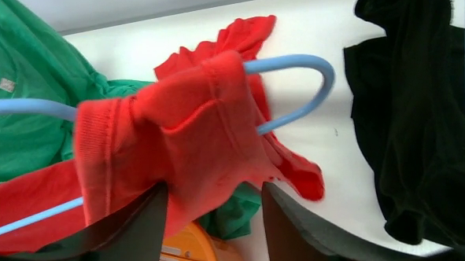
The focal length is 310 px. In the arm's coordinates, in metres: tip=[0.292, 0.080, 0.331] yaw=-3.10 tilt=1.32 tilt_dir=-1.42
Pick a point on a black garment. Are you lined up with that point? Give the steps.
Black garment: at (406, 74)
Spot straight below the gripper: (304, 253)
Offset right in the picture ≈ 0.135 m
Offset up in the picture ≈ 0.147 m
Picture right, in the arm's axes = (cos(yaw), sin(yaw)) = (cos(-3.10), sin(-3.10)) = (-0.999, -0.042)
Picture up, in the arm's axes = (-sin(yaw), cos(yaw)) = (0.042, -0.999)
Move = offset right * picture right + offset up * picture up = 0.135 * (-0.999, -0.042) + 0.147 * (0.042, -0.999) = (-0.129, -0.153) m
Goal = tip + move = (0.292, 0.080) + (-0.129, -0.153) = (0.163, -0.073) m
Length of the move = sqrt((-0.129)^2 + (-0.153)^2) = 0.200 m
Lined up (within 0.02 m)? 0.200 >= 0.02, so no
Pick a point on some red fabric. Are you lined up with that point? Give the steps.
Red fabric: at (126, 156)
Spot straight below the gripper: (304, 253)
Offset right in the picture ≈ -0.024 m
Offset up in the picture ≈ 0.008 m
Picture right, in the arm's axes = (cos(yaw), sin(yaw)) = (cos(-3.10), sin(-3.10)) = (-0.999, -0.042)
Picture up, in the arm's axes = (-sin(yaw), cos(yaw)) = (0.042, -0.999)
Move = offset right * picture right + offset up * picture up = -0.024 * (-0.999, -0.042) + 0.008 * (0.042, -0.999) = (0.024, -0.007) m
Goal = tip + move = (0.292, 0.080) + (0.024, -0.007) = (0.316, 0.073) m
Length of the move = sqrt(0.024^2 + (-0.007)^2) = 0.025 m
Lined up (within 0.02 m)? 0.025 >= 0.02, so no
